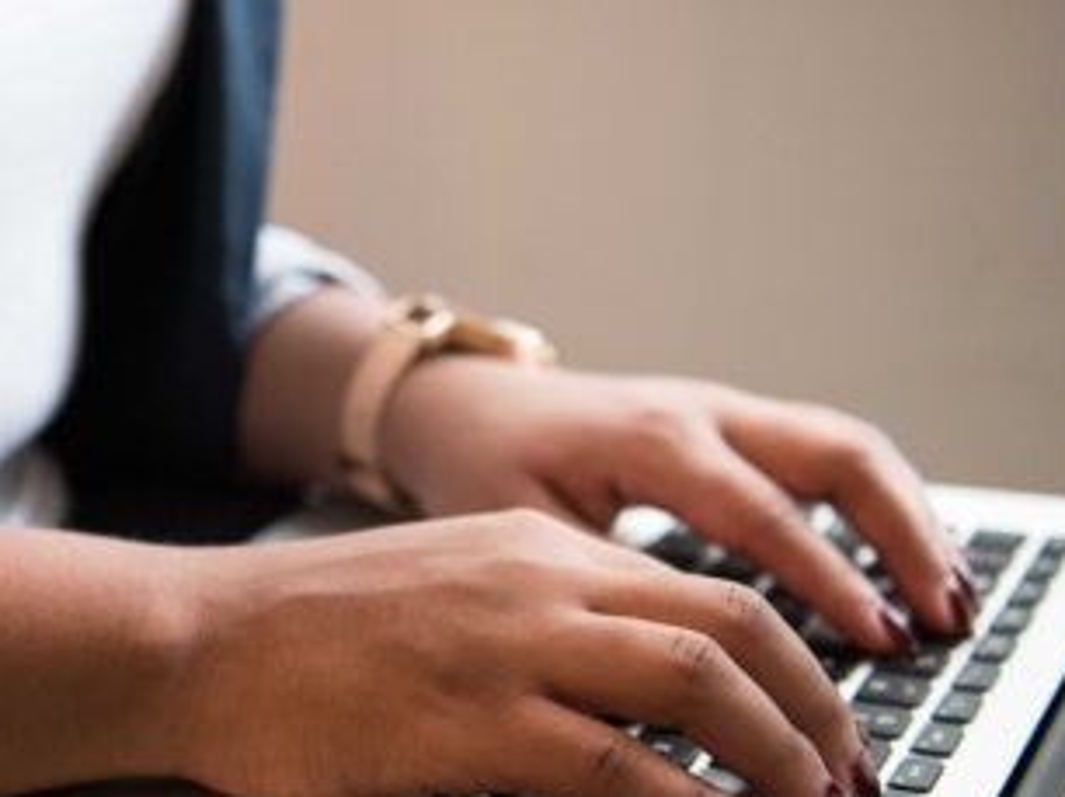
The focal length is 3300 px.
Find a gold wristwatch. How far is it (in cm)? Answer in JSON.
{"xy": [391, 367], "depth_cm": 107.5}
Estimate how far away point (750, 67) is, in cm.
137.0
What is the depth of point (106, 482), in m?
1.157
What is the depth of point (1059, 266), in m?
1.333
